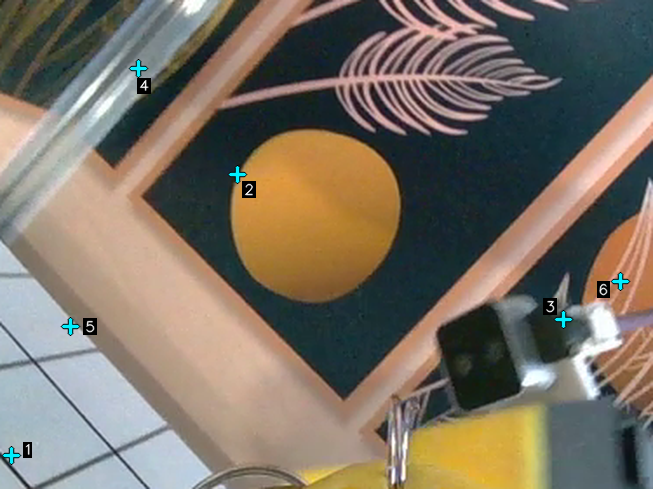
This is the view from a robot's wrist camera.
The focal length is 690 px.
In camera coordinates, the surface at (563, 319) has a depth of 275 mm.
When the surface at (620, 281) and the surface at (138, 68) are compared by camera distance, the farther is the surface at (138, 68).
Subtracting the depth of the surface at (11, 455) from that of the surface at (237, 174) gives 264 mm.
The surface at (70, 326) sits 661 mm from the camera.
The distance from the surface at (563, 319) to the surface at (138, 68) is 592 mm.
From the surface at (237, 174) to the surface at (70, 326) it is 221 mm.
